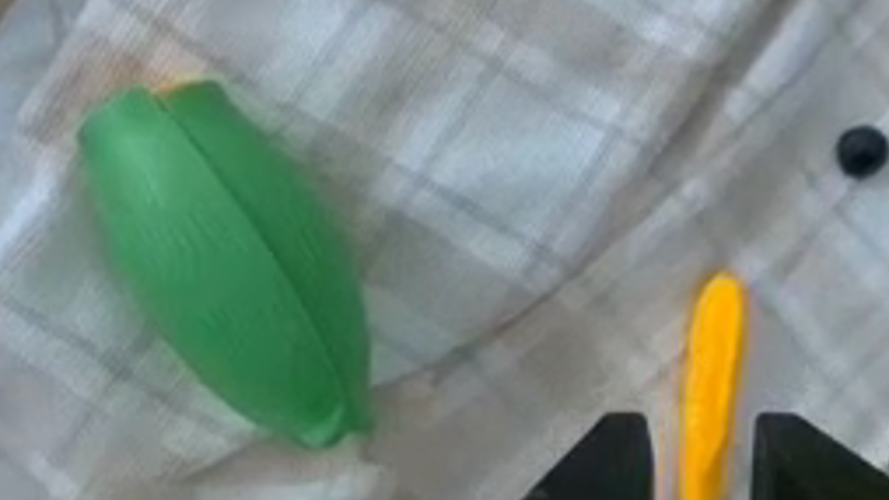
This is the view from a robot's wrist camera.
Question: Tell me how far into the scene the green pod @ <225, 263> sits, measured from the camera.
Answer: 24.1 centimetres

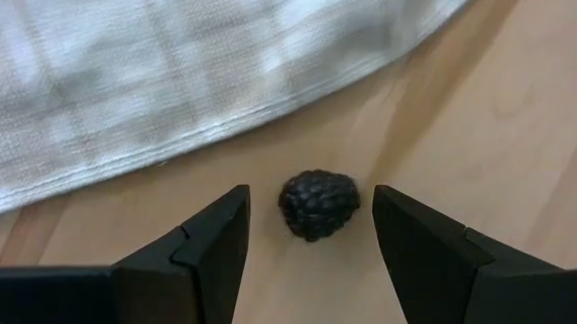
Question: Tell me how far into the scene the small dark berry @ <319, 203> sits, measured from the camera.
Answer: 11.0 centimetres

